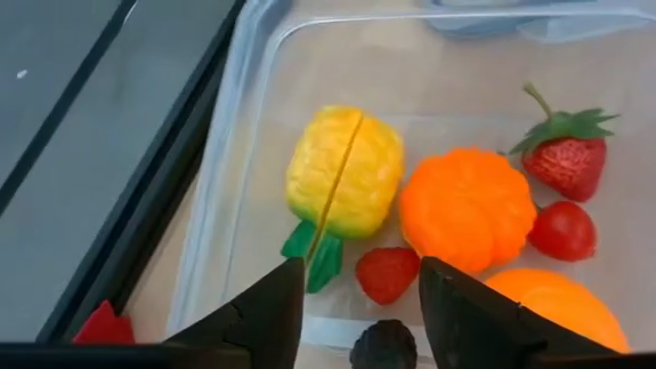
Want to know: the small red strawberry at column 561, row 149 or the orange pumpkin at column 468, row 207, nearer the gripper tips?
Answer:
orange pumpkin
After going 19 centimetres forward, am I still short of the tupperware? Yes or no?
Answer:
no
in gripper frame, up/down to the yellow toy pineapple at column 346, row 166 (centimetres)? Just the number. Positive means down.
Answer:
-2.3
